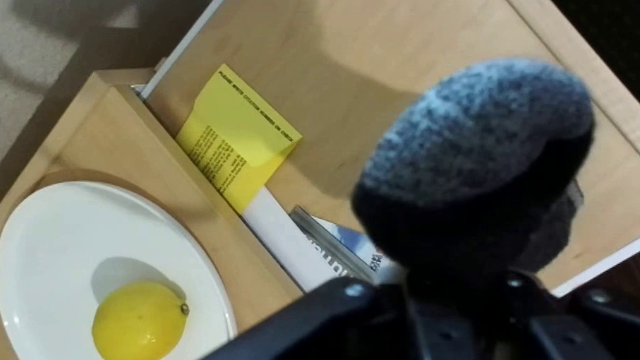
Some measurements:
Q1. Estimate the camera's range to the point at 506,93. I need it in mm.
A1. 106

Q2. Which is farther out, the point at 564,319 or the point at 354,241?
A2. point at 354,241

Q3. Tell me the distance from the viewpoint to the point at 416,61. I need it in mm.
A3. 378

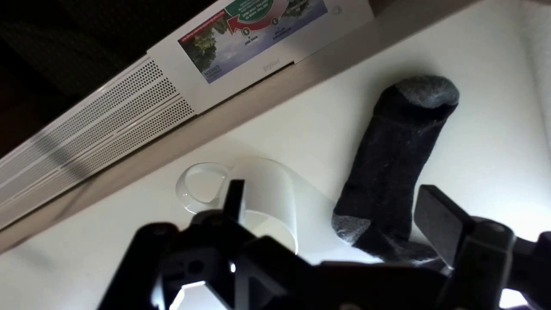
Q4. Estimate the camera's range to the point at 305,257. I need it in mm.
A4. 433

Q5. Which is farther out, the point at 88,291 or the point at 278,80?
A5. point at 88,291

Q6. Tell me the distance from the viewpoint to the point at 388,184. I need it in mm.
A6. 339

